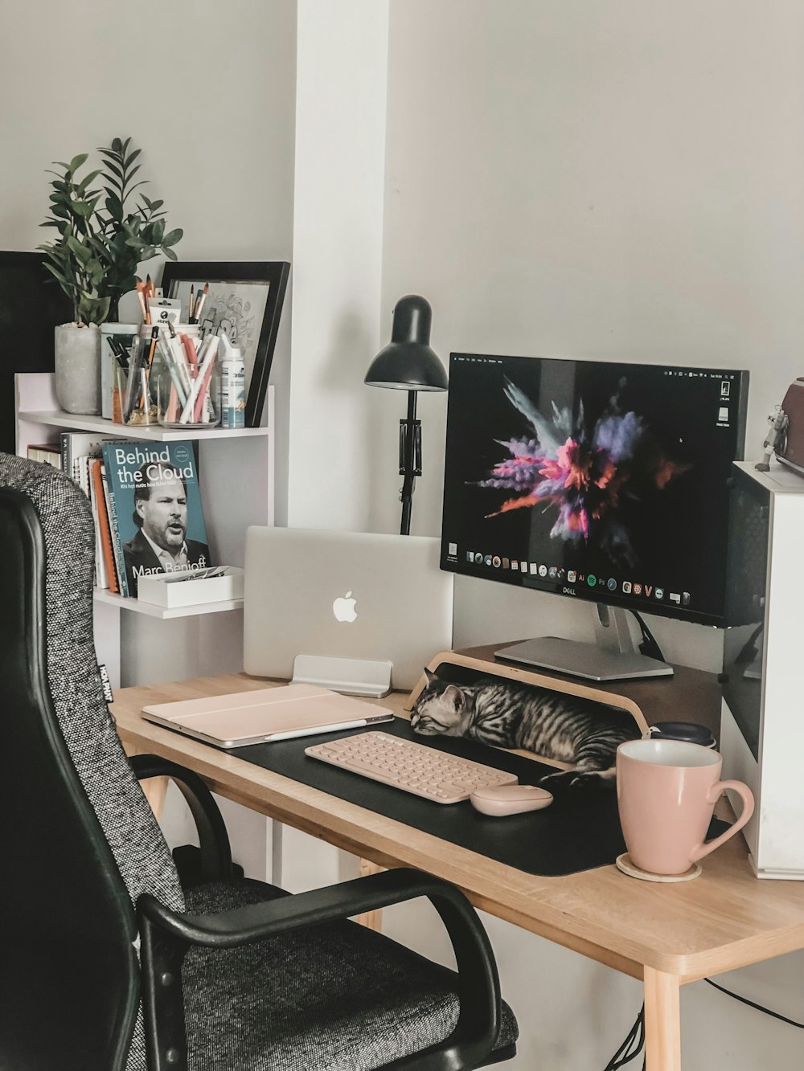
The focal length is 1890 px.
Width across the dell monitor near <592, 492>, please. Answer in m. 0.54
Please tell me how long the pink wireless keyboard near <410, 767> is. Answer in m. 0.29
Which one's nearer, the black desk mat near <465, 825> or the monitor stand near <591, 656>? black desk mat
